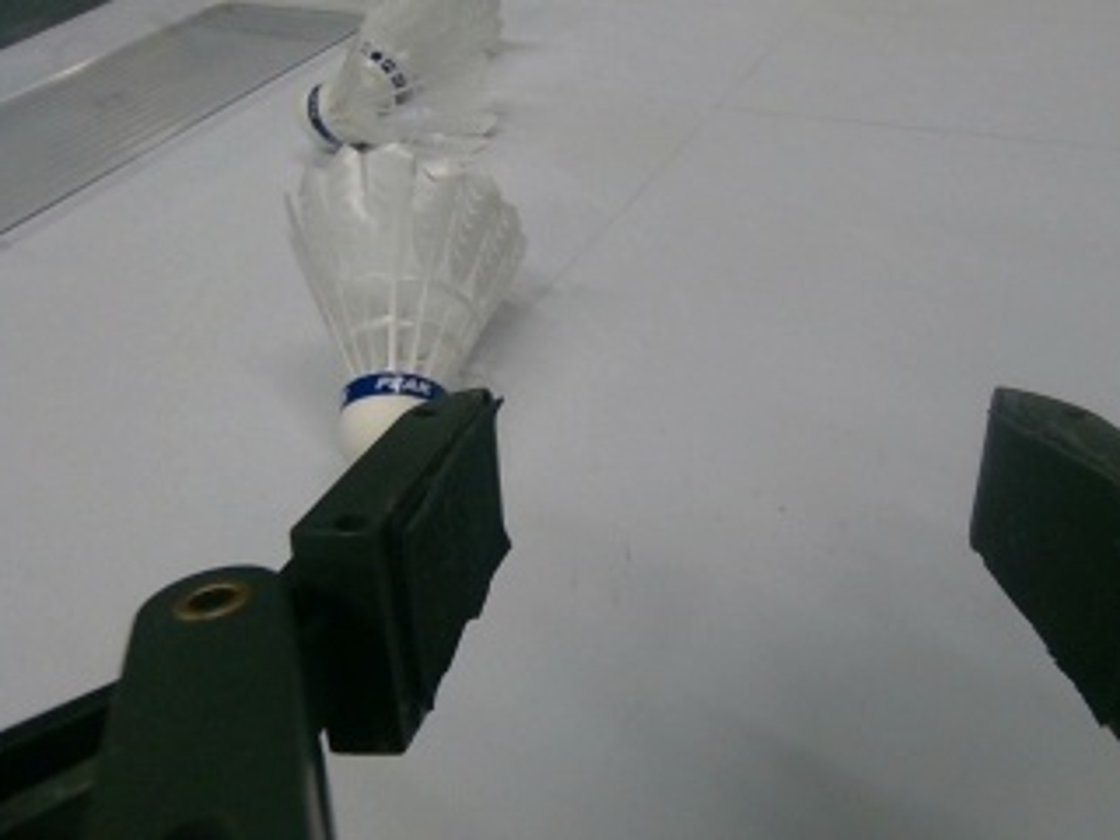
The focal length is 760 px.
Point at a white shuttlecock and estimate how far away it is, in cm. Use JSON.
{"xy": [407, 236], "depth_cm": 18.6}
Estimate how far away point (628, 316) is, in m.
0.221
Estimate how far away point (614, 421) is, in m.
0.193
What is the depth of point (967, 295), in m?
0.209
